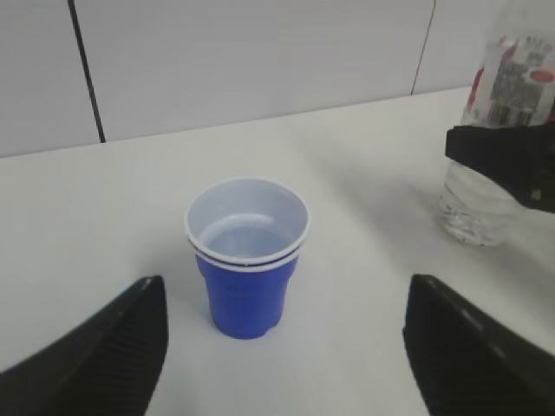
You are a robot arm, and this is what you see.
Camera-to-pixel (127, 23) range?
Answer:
392 millimeters
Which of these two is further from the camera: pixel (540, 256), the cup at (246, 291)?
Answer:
Pixel (540, 256)
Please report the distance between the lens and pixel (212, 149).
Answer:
452 millimeters
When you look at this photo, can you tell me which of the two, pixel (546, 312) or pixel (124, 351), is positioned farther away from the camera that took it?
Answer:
Pixel (546, 312)
